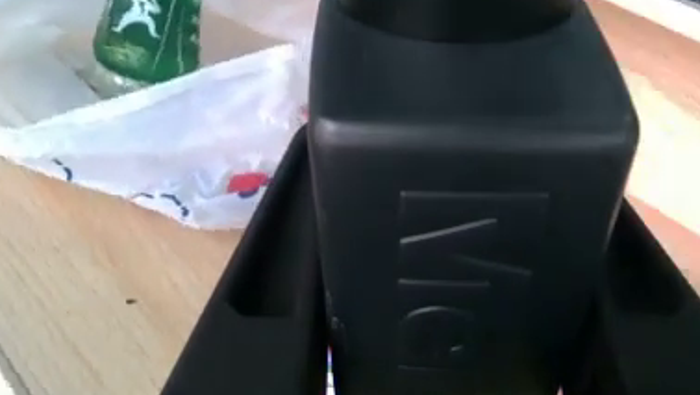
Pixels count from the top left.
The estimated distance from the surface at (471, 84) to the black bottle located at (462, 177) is 10 mm.
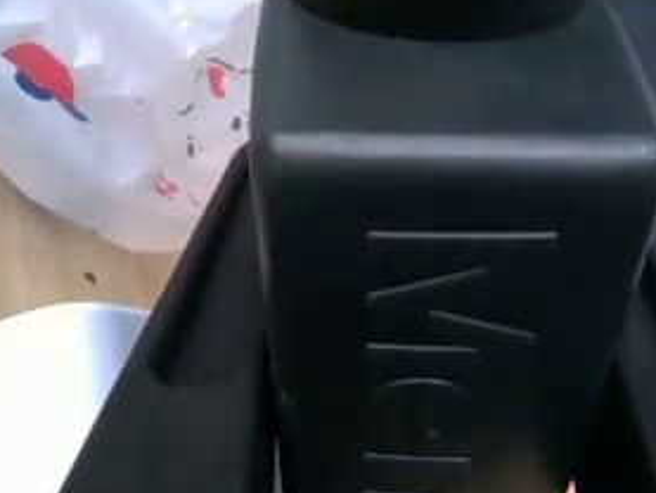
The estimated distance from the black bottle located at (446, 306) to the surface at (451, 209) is 11 mm.
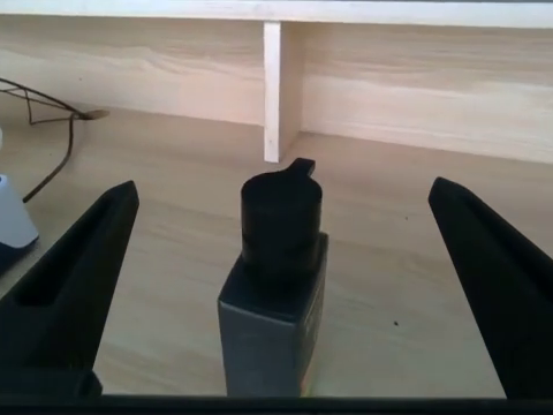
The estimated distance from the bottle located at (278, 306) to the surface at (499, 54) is 389 mm.
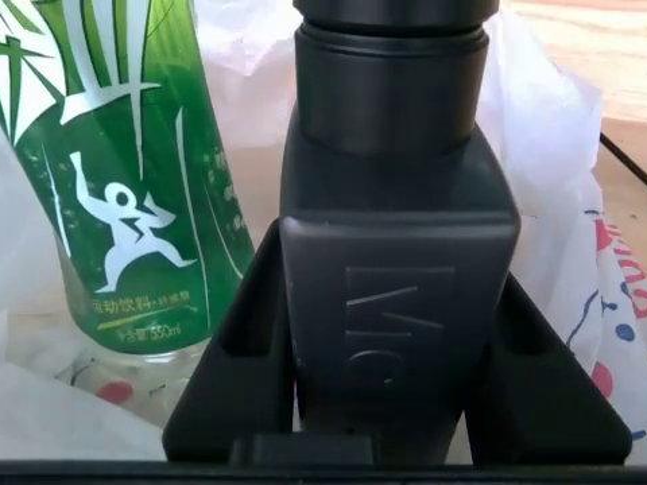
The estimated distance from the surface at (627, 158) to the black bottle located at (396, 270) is 325 mm.
